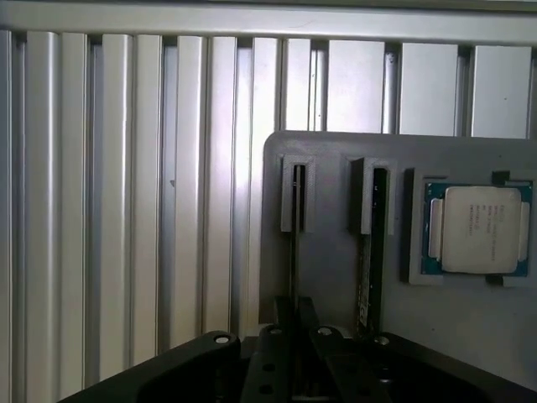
width across the CPU (centimeters)	5
Euclidean distance the holder at pixel x=335, y=253 to the ram at pixel x=295, y=227 (centimeters)	3
